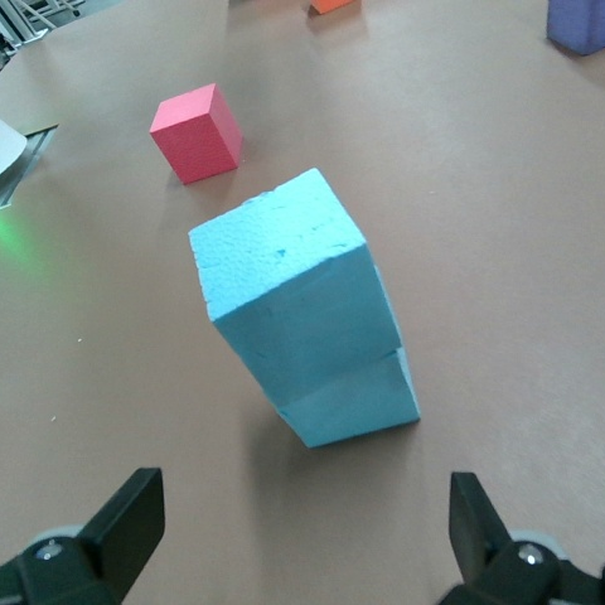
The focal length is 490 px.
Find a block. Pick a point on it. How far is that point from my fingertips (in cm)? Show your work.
Where the fingertips would meet: at (311, 482), depth ≈ 16.4 cm
Block: at (195, 132), depth ≈ 44.4 cm
Forward = object depth − fingertip depth = 44.4 − 16.4 = 28.0 cm
Right of the fingertips ≈ -12.4 cm
Down from the fingertips ≈ -21.7 cm
Distance = √(forward² + right² + down²) = √(28.0² + (-12.4)² + (-21.7)²) = 37.5 cm
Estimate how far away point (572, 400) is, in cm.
23.2
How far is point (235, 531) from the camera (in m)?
0.239
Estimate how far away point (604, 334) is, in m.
0.249
